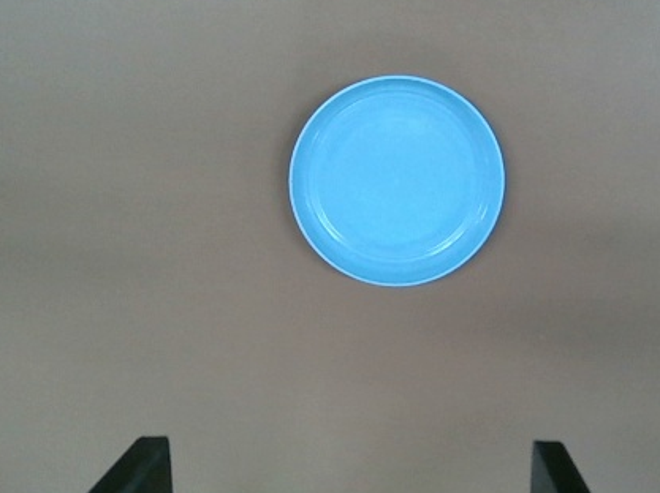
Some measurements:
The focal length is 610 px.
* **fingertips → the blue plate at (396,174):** 0.43 m.
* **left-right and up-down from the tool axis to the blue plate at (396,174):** Right 0.01 m and up 0.06 m.
